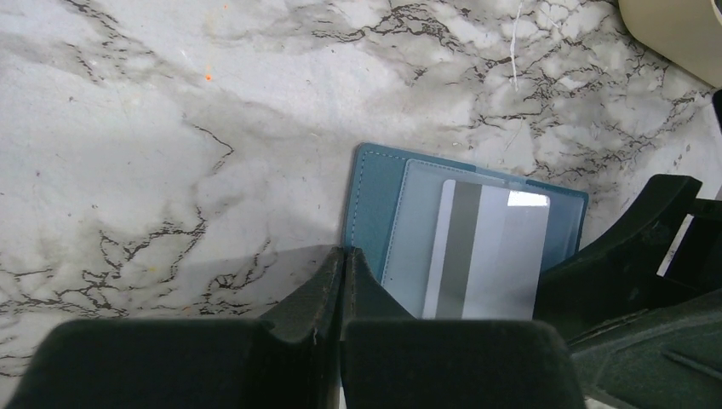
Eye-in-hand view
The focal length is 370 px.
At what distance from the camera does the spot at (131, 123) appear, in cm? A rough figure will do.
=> 11 centimeters.
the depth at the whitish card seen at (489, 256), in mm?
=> 190 millimeters.
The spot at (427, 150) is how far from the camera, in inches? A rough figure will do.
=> 6 inches.
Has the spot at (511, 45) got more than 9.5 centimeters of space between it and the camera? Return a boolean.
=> True
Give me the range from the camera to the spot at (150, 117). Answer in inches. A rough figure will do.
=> 4 inches.
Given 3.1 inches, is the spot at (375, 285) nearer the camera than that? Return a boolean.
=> False
